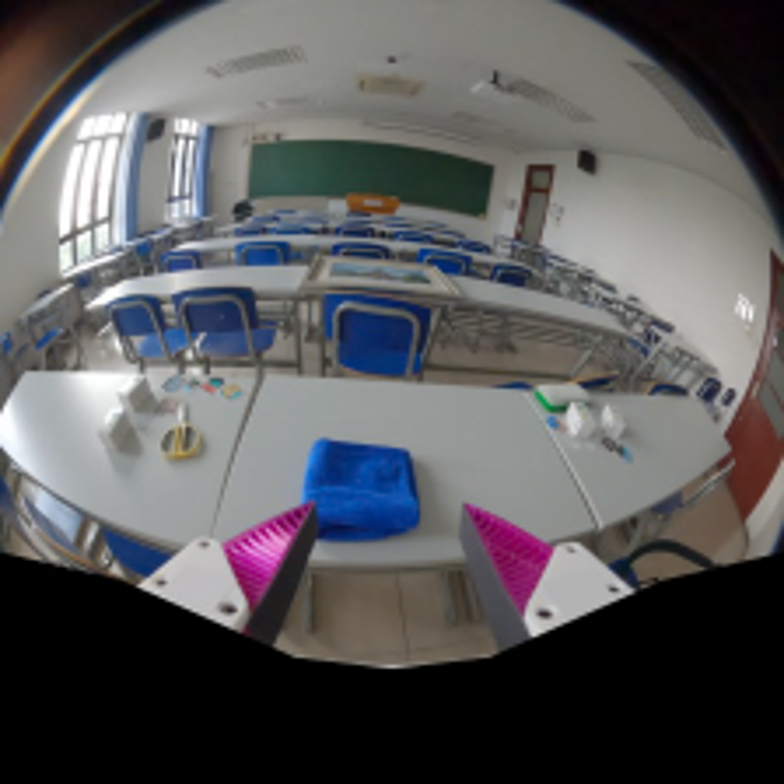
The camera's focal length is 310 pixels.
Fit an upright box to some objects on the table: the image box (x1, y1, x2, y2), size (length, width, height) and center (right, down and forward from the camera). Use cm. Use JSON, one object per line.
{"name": "blue folded towel", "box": [301, 438, 420, 539], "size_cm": [15.4, 14.2, 4.4], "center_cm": [-4.4, 13.4, 41.3]}

